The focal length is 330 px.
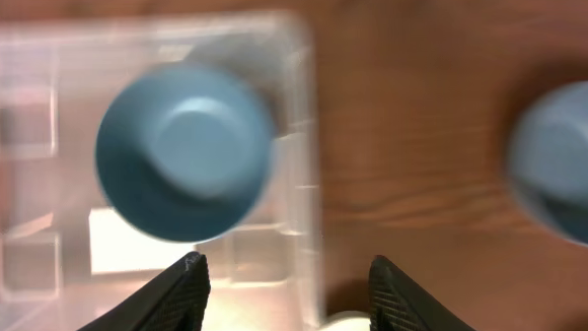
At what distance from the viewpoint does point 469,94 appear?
0.415 m

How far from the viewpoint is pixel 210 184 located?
0.366 meters

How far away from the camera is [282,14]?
0.417m

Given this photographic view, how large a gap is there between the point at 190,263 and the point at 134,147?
0.286 metres

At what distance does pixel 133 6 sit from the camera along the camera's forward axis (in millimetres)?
416

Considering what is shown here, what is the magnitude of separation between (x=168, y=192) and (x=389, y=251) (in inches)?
10.61

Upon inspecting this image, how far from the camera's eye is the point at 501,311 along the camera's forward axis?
15.88 inches

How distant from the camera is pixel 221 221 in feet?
1.118

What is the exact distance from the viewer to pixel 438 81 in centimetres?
41.5

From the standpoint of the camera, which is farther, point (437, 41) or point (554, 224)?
point (437, 41)

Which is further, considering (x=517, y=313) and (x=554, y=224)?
(x=517, y=313)

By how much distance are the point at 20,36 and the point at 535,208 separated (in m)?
0.687

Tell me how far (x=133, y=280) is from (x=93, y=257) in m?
0.058

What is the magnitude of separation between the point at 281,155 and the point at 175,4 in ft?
0.786

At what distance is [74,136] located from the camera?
404 millimetres

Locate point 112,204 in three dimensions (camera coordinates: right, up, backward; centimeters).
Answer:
(-18.0, -3.9, -31.8)

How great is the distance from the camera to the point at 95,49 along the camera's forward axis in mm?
413

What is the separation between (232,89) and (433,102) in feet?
0.819

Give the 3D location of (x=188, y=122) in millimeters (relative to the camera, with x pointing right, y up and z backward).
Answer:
(-116, 47, -355)

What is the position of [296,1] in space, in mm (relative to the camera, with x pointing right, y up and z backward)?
(3, 210, -418)
